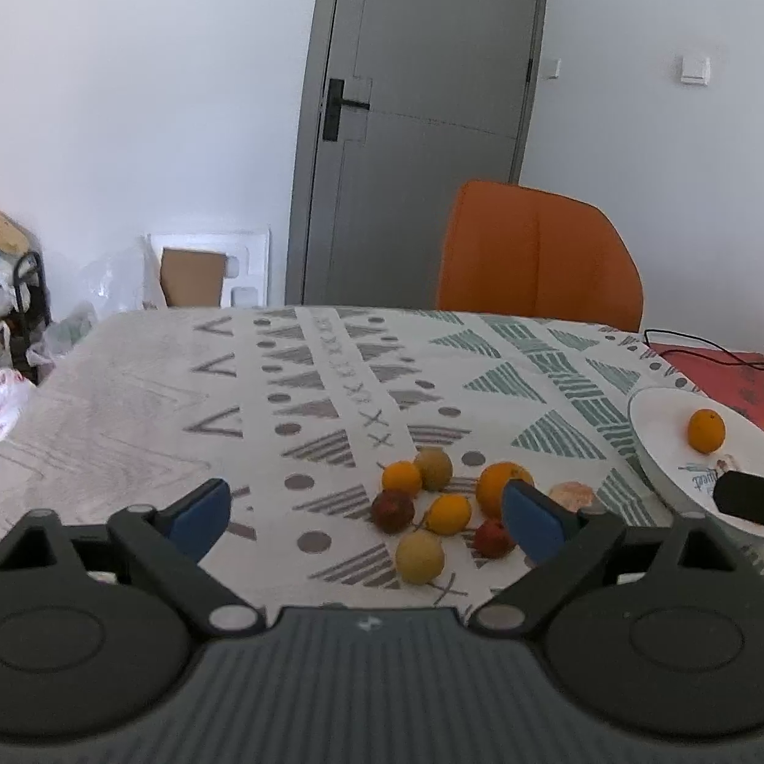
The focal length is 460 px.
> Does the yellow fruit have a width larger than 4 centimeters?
no
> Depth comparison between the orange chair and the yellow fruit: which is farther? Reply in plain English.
Between the orange chair and the yellow fruit, the object deeper in the scene is the orange chair.
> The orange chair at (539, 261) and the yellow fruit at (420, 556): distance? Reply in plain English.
The Euclidean distance from the orange chair to the yellow fruit measures 76.3 centimeters.
